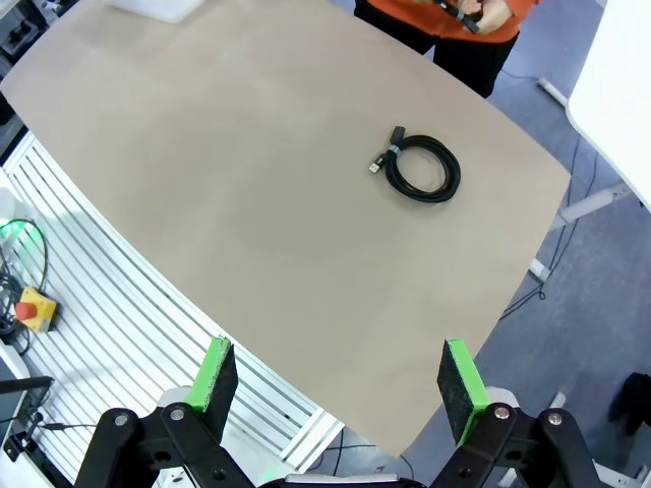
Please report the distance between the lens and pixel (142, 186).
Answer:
About 0.556m from the camera.
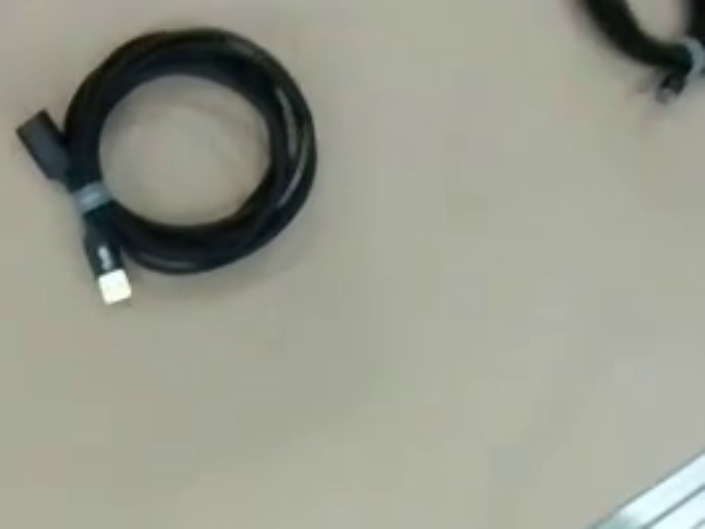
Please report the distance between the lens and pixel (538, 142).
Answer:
About 0.560m from the camera.
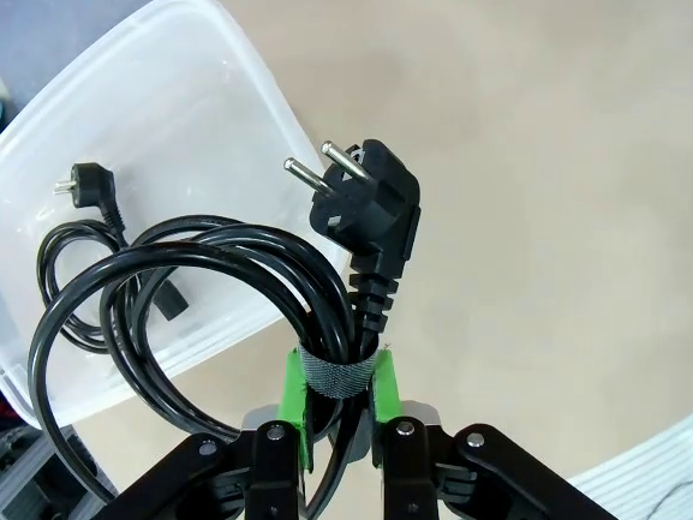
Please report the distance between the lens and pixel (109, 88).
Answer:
About 0.265m from the camera.
